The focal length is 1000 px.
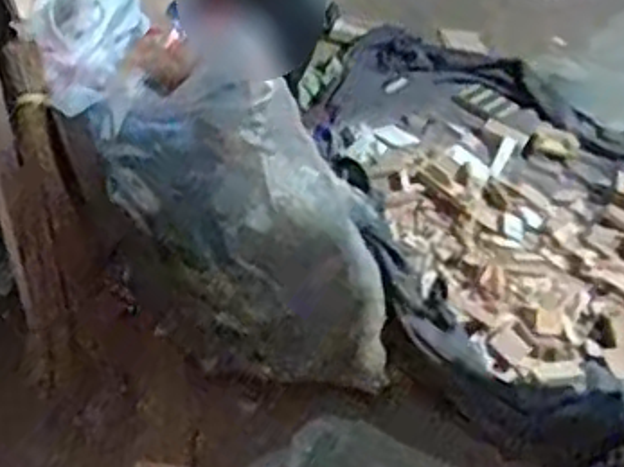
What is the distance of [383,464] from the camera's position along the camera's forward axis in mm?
1621

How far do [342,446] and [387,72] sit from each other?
121.6 cm

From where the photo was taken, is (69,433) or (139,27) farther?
(139,27)

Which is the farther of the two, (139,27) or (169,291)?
(139,27)

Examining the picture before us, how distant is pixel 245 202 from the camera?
156.5cm

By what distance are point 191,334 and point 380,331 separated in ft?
1.029

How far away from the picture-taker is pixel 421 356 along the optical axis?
5.595ft

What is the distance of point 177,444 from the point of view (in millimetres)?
1546

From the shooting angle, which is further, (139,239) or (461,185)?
(461,185)

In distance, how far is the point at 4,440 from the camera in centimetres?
152.0

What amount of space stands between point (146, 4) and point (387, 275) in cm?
66.7

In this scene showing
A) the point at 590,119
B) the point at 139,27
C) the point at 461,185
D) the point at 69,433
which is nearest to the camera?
the point at 69,433

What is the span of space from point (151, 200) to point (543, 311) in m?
0.780

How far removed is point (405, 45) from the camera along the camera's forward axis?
2617 mm

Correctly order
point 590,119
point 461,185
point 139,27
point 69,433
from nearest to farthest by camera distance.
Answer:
point 69,433, point 139,27, point 461,185, point 590,119

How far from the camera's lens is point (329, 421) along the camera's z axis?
1.637 m

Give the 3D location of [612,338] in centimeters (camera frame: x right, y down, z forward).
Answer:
(53.9, 18.8, 189.5)

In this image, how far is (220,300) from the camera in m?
1.600

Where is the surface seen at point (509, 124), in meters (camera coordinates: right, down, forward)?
(0.483, -0.269, 2.512)

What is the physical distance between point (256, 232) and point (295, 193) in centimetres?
8.9

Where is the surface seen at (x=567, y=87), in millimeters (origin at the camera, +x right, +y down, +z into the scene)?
(667, -387, 2698)

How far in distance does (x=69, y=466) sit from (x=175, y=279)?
32.5cm

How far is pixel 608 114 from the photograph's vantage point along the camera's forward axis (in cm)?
265.6
